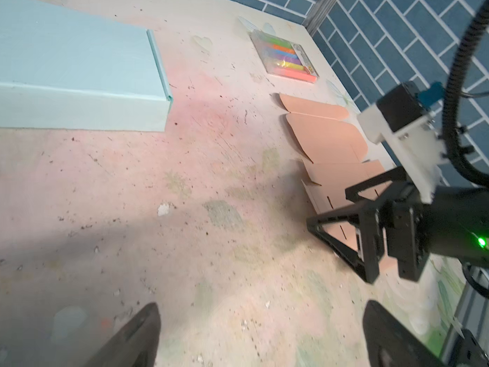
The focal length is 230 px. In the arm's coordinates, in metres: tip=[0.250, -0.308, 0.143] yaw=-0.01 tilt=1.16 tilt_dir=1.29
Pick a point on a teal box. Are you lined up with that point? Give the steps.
Teal box: at (36, 64)
Where the gripper would land if lowered vertically: (168, 335)
Error right in the picture ≈ -0.151 m
Error up in the picture ≈ 0.169 m
Picture right, in the arm's axes = (cos(yaw), sin(yaw)) = (cos(-0.01), sin(-0.01)) = (1.000, -0.010)
Picture up, in the arm's axes = (-sin(yaw), cos(yaw)) = (0.010, 1.000)
Move = error right × picture right + error up × picture up = -0.151 × (1.000, -0.010) + 0.169 × (0.010, 1.000) = (-0.149, 0.171) m
New position = tip + move = (0.250, -0.308) + (-0.149, 0.171) = (0.101, -0.137) m
Length of the move = √((-0.149)² + 0.171²) = 0.227 m
Lined up (within 0.02 m)? 0.227 ≥ 0.02, so no
